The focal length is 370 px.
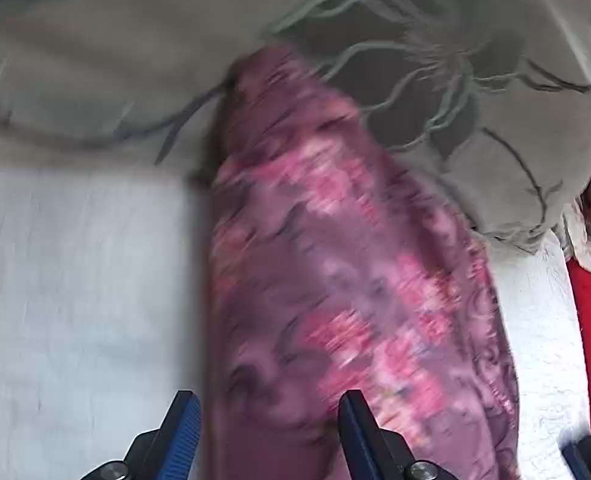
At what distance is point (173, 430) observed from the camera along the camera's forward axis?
0.087 metres

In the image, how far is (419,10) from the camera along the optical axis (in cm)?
21.9

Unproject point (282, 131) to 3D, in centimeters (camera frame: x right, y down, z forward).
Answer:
(-0.7, -6.0, 19.9)

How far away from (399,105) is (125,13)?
197 mm

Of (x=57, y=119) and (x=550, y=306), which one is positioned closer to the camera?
(x=57, y=119)

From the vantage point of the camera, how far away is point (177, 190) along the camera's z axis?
8.12 inches

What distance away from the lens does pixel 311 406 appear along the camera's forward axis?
128mm

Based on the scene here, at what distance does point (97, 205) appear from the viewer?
0.596 feet

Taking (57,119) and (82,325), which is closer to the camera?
(82,325)

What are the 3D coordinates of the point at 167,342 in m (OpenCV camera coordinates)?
(-0.061, 0.048, 0.166)

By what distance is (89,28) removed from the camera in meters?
0.170

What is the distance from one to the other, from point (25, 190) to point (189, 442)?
16.3 centimetres

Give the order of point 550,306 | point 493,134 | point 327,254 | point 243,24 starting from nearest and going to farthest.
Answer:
point 327,254 < point 243,24 < point 493,134 < point 550,306

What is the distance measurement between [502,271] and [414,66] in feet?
0.803

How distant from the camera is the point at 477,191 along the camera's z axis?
1.124ft

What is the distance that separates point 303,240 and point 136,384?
0.101m

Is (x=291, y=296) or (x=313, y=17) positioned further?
(x=313, y=17)

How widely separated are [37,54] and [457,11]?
280 millimetres

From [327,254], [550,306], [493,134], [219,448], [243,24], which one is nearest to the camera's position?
[219,448]

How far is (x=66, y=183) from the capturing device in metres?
0.178

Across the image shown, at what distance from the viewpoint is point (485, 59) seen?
250 millimetres

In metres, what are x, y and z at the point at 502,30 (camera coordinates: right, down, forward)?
(0.166, -0.177, 0.233)

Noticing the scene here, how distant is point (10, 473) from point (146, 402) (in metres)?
0.075
